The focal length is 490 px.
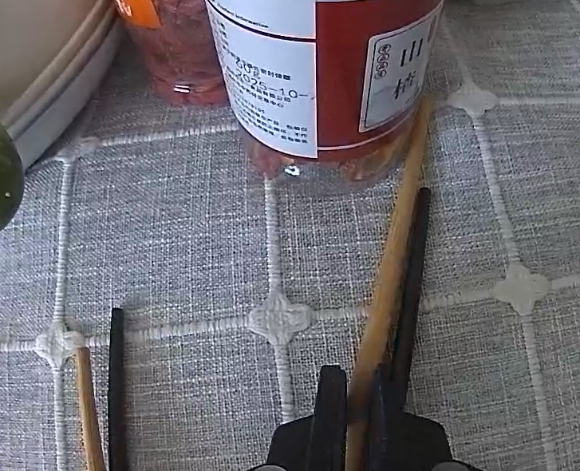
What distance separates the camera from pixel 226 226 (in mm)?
155

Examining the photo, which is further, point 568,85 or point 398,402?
point 568,85

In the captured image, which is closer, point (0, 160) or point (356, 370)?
point (0, 160)

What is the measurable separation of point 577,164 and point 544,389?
81 millimetres

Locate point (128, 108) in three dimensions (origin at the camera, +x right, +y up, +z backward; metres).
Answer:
(-0.063, 0.048, -0.177)

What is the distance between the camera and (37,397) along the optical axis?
0.137m

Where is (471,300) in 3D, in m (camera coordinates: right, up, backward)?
(0.053, -0.019, -0.137)

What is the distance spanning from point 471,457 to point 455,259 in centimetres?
5.9

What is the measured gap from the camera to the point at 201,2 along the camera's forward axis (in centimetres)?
12.6

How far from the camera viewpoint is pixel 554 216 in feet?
0.472

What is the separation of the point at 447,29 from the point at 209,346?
0.150 m

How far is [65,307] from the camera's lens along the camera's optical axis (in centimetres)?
14.8

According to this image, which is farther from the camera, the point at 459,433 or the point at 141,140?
the point at 141,140

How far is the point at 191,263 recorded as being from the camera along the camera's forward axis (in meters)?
0.151

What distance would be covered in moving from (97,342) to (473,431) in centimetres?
11.5

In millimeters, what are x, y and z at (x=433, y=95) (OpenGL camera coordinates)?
(51, 51, -166)

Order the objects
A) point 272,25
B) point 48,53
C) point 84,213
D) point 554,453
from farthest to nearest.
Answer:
point 84,213 > point 48,53 > point 554,453 > point 272,25

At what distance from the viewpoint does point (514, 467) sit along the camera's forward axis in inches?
4.55

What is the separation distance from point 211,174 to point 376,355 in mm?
80

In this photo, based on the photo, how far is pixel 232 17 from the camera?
0.095 m

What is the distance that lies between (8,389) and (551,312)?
0.177 metres

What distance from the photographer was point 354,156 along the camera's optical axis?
136 millimetres

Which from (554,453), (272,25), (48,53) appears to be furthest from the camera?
(48,53)
